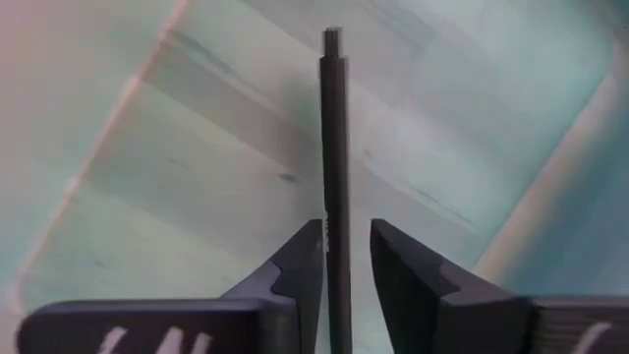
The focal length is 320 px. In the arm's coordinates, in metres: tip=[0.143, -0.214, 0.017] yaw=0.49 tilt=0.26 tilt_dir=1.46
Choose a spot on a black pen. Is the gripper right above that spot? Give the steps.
Black pen: pixel (333, 147)
Where the gripper would land: (338, 214)
Gap right in the image: about -0.002 m
Gap up in the image: about 0.027 m
Image right, in the arm's axes = (cos(yaw), sin(yaw)) = (cos(0.49), sin(0.49)) = (0.882, 0.471)
Image up, in the arm's axes = (-sin(yaw), cos(yaw)) = (-0.471, 0.882)
Move = gap right * image right + gap up * image up = -0.002 * (0.882, 0.471) + 0.027 * (-0.471, 0.882) = (-0.014, 0.023) m
Goal = tip + move = (0.143, -0.214) + (-0.014, 0.023) = (0.129, -0.191) m
Distance to move = sqrt((-0.014)^2 + 0.023^2) = 0.027 m
Lined up (within 0.02 m)? 0.027 >= 0.02, so no
